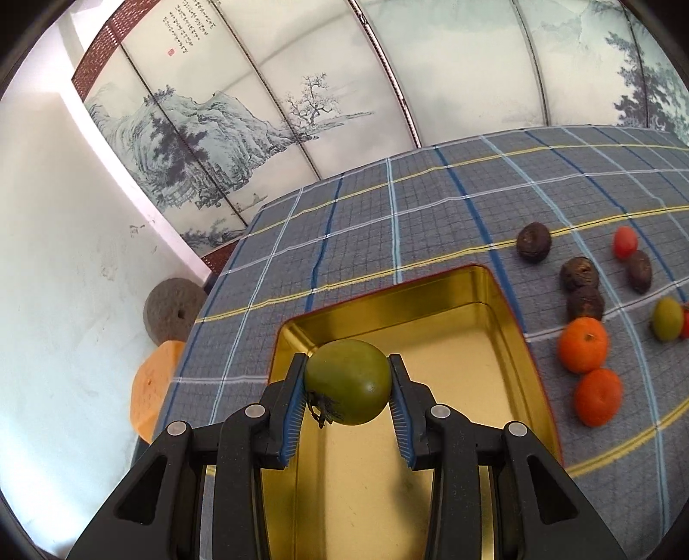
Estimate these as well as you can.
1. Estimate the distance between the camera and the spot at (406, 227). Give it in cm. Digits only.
31.7
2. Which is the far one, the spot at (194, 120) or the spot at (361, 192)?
spot at (194, 120)
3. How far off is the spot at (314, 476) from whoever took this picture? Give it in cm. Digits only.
16.7
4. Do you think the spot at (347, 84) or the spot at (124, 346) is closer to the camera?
spot at (347, 84)
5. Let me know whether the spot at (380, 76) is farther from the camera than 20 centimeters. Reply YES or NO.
YES
